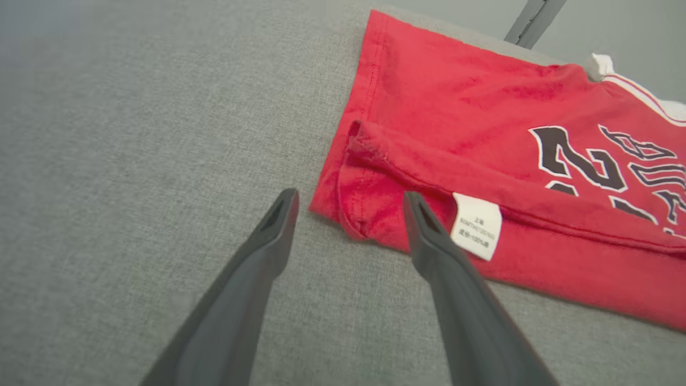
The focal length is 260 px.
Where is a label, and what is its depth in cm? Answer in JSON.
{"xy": [476, 225], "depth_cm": 12.9}
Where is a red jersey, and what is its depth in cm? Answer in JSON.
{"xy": [482, 107], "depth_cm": 20.7}
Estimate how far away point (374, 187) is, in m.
0.139
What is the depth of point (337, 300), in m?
0.120
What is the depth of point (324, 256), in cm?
12.8
